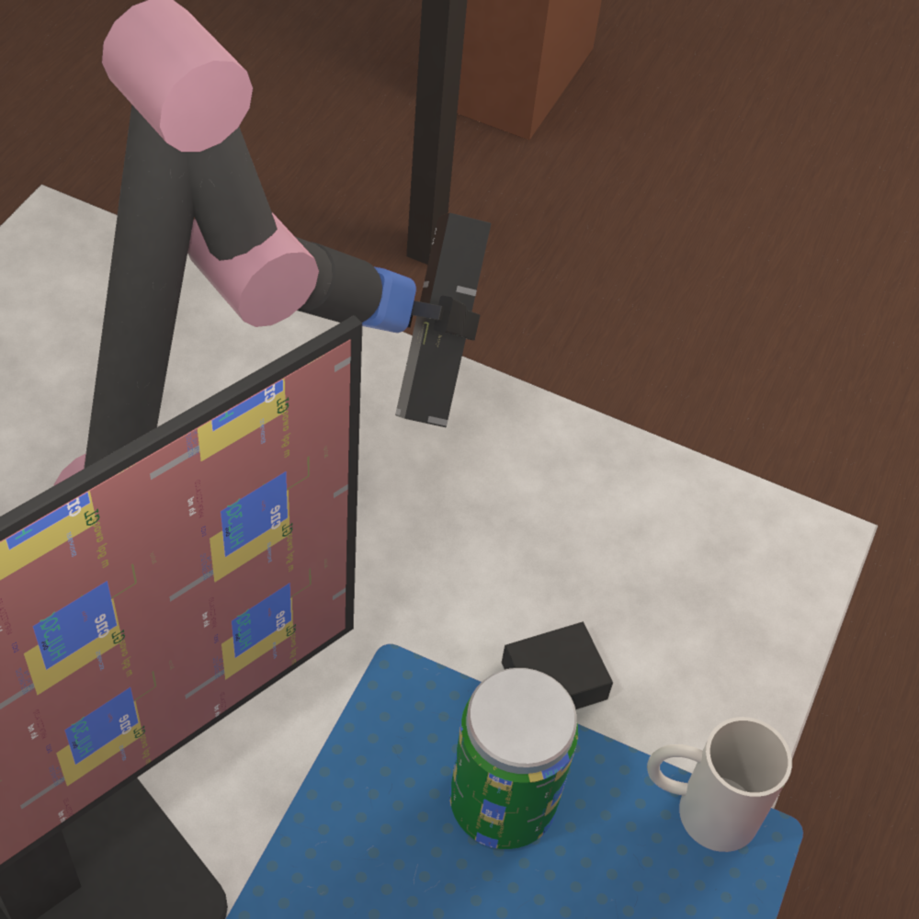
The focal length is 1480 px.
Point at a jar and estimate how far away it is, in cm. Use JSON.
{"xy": [513, 757], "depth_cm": 106.2}
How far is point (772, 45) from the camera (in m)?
3.22
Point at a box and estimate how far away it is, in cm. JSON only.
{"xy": [433, 346], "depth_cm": 131.0}
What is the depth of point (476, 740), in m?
1.07
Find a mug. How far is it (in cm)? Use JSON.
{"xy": [742, 766], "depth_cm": 120.0}
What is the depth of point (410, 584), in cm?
132.1
